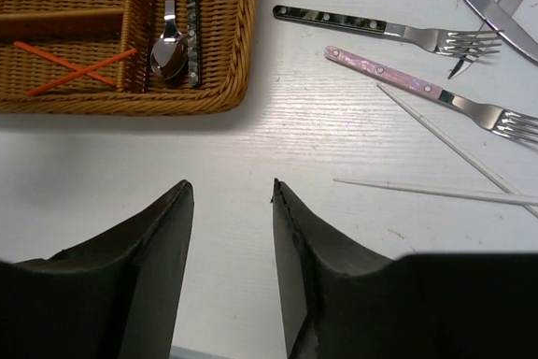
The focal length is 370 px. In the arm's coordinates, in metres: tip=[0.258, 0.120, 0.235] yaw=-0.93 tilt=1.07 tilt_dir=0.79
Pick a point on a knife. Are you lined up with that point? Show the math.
Knife: at (478, 0)
Going straight down, the gripper lands at: (298, 200)
Gap right in the image ≈ 0.173 m
Gap up in the image ≈ 0.187 m
Image right, in the arm's axes = (cos(yaw), sin(yaw)) = (cos(-0.93), sin(-0.93)) = (0.598, -0.802)
Image up, in the arm's axes = (-sin(yaw), cos(yaw)) = (0.802, 0.598)
Move = gap right * image right + gap up * image up = 0.173 * (0.598, -0.802) + 0.187 * (0.802, 0.598) = (0.253, -0.027) m
New position = tip + move = (0.258, 0.120) + (0.253, -0.027) = (0.511, 0.093) m
Length of the move = sqrt(0.253^2 + (-0.027)^2) = 0.254 m
Lined up (within 0.02 m)? 0.254 >= 0.02, so no
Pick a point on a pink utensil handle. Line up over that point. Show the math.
Pink utensil handle: at (417, 86)
Going straight down, the gripper lands at: (298, 200)
Gap right in the image ≈ 0.113 m
Gap up in the image ≈ 0.105 m
Image right, in the arm's axes = (cos(yaw), sin(yaw)) = (cos(-0.93), sin(-0.93)) = (0.598, -0.802)
Image up, in the arm's axes = (-sin(yaw), cos(yaw)) = (0.802, 0.598)
Move = gap right * image right + gap up * image up = 0.113 * (0.598, -0.802) + 0.105 * (0.802, 0.598) = (0.152, -0.028) m
New position = tip + move = (0.258, 0.120) + (0.152, -0.028) = (0.410, 0.092) m
Length of the move = sqrt(0.152^2 + (-0.028)^2) = 0.155 m
Lined up before the move (within 0.02 m)? 0.155 >= 0.02, so no
